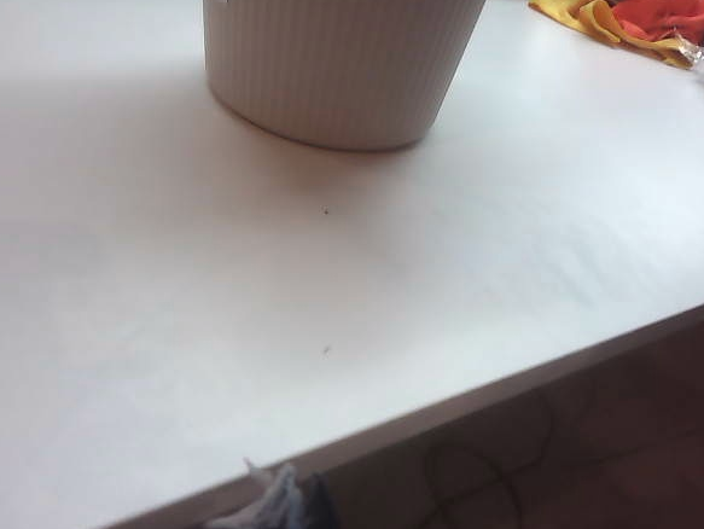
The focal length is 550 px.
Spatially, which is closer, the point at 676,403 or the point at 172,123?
the point at 172,123

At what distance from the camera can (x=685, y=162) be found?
0.527 metres

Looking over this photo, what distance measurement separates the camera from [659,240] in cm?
40.6

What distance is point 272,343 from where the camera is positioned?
258 mm

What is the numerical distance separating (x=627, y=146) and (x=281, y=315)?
41.6 centimetres

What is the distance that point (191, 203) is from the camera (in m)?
0.323

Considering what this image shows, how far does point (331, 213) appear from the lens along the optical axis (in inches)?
13.62

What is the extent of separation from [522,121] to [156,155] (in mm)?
336

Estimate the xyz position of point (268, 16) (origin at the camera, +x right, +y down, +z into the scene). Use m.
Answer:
(-0.052, -0.154, 0.345)

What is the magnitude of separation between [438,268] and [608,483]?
1.055 meters

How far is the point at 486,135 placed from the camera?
479 mm

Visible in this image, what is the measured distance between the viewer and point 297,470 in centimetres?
22.4

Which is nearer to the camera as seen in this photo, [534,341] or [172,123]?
[534,341]

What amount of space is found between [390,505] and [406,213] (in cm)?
79.5

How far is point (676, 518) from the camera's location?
3.676ft

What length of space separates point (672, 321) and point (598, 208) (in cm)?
11.1

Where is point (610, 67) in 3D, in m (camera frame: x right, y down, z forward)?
(0.331, -0.253, 0.708)

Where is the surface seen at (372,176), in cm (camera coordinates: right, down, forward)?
(1.5, -6.2, 38.9)

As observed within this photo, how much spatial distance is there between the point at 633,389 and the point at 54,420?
1435mm

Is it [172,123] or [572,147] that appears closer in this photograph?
[172,123]

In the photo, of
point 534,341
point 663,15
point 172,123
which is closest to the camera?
point 534,341

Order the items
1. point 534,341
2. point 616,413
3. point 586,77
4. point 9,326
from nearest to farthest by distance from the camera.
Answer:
point 9,326
point 534,341
point 586,77
point 616,413

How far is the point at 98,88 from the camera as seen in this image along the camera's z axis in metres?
0.396
